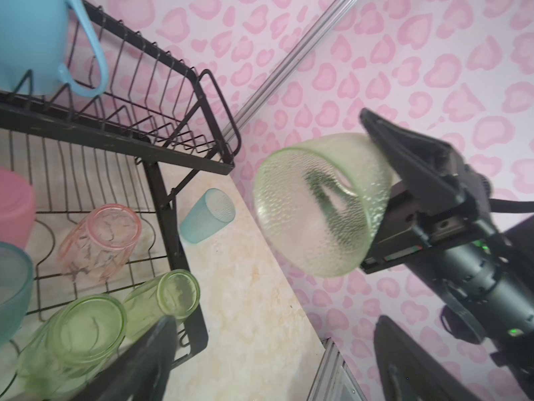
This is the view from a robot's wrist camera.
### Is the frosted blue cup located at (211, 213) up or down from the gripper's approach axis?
down

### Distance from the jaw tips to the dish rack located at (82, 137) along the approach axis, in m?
0.128 m

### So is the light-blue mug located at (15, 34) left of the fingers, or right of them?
left

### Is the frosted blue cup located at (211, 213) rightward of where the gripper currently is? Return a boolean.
false

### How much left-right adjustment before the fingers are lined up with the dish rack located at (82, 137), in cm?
left by 15.5 cm

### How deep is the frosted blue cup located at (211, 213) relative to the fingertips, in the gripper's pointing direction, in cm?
32.1 cm

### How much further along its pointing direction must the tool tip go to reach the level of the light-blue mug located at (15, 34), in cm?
14.5 cm

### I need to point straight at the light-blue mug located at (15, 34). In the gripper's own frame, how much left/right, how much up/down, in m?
left by 0.192 m / up by 0.117 m

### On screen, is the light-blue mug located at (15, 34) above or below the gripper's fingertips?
above

